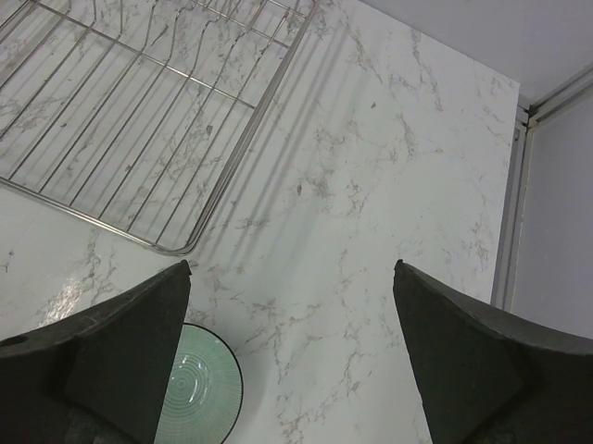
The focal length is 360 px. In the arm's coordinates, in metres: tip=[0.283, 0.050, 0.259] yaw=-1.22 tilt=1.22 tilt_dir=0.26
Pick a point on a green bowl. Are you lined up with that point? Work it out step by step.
Green bowl: pixel (202, 402)
Going straight down, the gripper lands at: (236, 322)
Error right in the image ≈ -0.030 m
Error up in the image ≈ -0.072 m
Image right, in the arm's axes = (cos(yaw), sin(yaw)) = (cos(-1.22), sin(-1.22)) = (0.344, -0.939)
Image up, in the arm's axes = (-sin(yaw), cos(yaw)) = (0.939, 0.344)
Move = error right * image right + error up * image up = -0.030 * (0.344, -0.939) + (-0.072) * (0.939, 0.344) = (-0.078, 0.003) m
Goal = tip + move = (0.283, 0.050) + (-0.078, 0.003) = (0.205, 0.053) m
Distance to move = sqrt((-0.078)^2 + 0.003^2) = 0.078 m
Lined up (within 0.02 m)? 0.078 >= 0.02, so no
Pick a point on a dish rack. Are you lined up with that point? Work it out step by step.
Dish rack: pixel (134, 101)
Going straight down, the gripper lands at: (236, 322)
Error right in the image ≈ -0.130 m
Error up in the image ≈ 0.247 m
Image right, in the arm's axes = (cos(yaw), sin(yaw)) = (cos(-1.22), sin(-1.22)) = (0.344, -0.939)
Image up, in the arm's axes = (-sin(yaw), cos(yaw)) = (0.939, 0.344)
Move = error right * image right + error up * image up = -0.130 * (0.344, -0.939) + 0.247 * (0.939, 0.344) = (0.187, 0.207) m
Goal = tip + move = (0.283, 0.050) + (0.187, 0.207) = (0.470, 0.257) m
Distance to move = sqrt(0.187^2 + 0.207^2) = 0.279 m
Lined up (within 0.02 m)? 0.279 >= 0.02, so no
